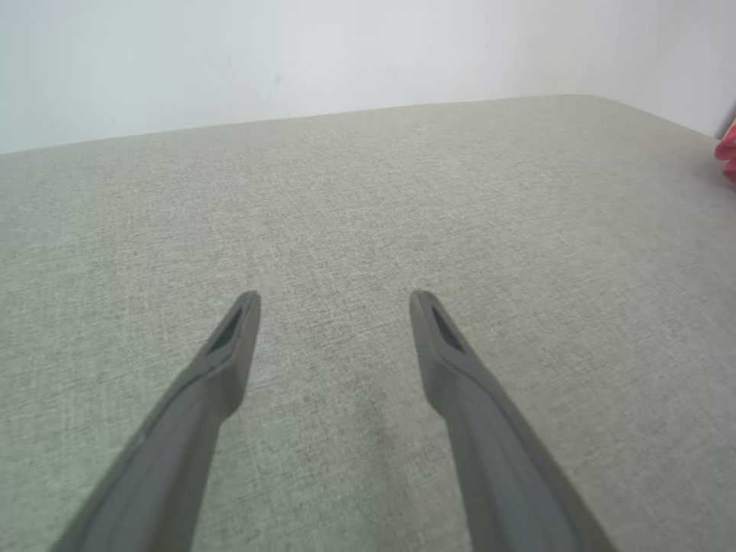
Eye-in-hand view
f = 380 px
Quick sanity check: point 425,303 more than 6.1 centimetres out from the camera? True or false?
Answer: true
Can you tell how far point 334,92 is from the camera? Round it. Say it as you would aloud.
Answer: fifty-six centimetres
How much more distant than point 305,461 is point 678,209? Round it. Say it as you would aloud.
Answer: seventeen centimetres
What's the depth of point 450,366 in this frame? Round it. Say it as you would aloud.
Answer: eight centimetres
